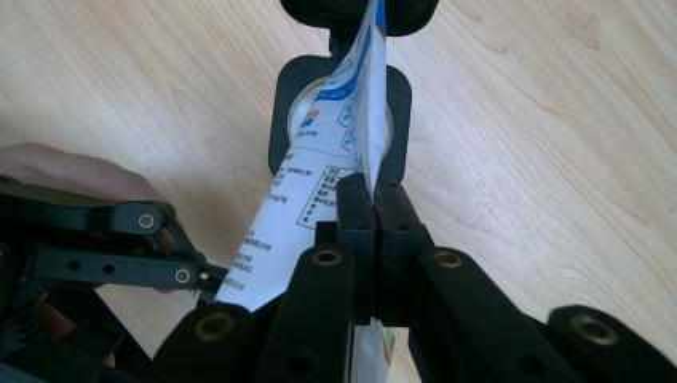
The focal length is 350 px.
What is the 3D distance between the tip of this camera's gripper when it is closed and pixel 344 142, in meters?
0.033

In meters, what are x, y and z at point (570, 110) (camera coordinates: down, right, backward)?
(-0.065, 0.187, -0.276)

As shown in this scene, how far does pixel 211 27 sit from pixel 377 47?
21.5cm

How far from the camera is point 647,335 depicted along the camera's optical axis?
273 millimetres

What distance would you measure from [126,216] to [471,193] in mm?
234

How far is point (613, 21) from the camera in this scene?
280mm

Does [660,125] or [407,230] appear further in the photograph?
[660,125]

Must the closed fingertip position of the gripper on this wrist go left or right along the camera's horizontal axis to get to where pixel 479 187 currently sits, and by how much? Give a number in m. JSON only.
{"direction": "right", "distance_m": 0.102}

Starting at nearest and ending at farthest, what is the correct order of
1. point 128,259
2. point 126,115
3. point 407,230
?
point 407,230 < point 128,259 < point 126,115

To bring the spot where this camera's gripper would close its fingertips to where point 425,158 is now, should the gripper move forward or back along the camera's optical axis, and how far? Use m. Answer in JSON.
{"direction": "forward", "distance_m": 0.158}

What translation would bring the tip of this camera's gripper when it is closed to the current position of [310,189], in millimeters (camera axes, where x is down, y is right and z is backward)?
(-7, -19, -11)

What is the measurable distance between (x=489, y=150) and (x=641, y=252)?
14.7cm

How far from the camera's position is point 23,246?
0.363 ft

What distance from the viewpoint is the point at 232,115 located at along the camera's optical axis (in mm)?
264

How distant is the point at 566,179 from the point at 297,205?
0.249 metres

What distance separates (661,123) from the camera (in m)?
0.279

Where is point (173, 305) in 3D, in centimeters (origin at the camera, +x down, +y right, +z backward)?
(8.5, -12.3, -25.8)

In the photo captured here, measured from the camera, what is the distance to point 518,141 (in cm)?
27.4

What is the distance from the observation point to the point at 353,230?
8.0cm

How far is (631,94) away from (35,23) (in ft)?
1.538

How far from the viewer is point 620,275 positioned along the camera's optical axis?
0.898ft

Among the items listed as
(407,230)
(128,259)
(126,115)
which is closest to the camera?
(407,230)

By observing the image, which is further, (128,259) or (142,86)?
(142,86)

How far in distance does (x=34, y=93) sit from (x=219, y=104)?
13.8 cm

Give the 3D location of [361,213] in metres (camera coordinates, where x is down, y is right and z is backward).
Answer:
(0.005, 0.006, -0.088)

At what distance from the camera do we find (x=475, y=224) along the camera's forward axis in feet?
0.886
